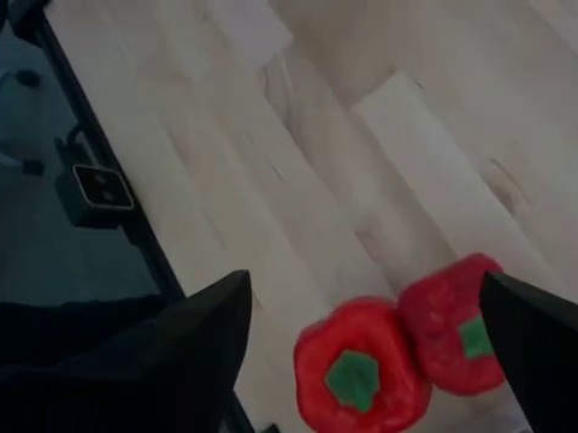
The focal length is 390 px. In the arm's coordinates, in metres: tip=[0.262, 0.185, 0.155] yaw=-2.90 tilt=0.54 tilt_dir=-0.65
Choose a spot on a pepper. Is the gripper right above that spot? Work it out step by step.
Pepper: pixel (363, 386)
Going straight down, the gripper lands at: (435, 259)
Offset right in the image ≈ -0.028 m
Offset up in the image ≈ -0.063 m
Image right, in the arm's axes = (cos(yaw), sin(yaw)) = (cos(-2.90), sin(-2.90)) = (-0.971, -0.239)
Image up, in the arm's axes = (-sin(yaw), cos(yaw)) = (0.239, -0.971)
Move = offset right · image right + offset up · image up = -0.028 · (-0.971, -0.239) + (-0.063) · (0.239, -0.971) = (0.012, 0.068) m
New position = tip + move = (0.262, 0.185) + (0.012, 0.068) = (0.274, 0.253) m
Length of the move = √(0.012² + 0.068²) = 0.069 m
Lined up (within 0.02 m)? 0.069 ≥ 0.02, so no
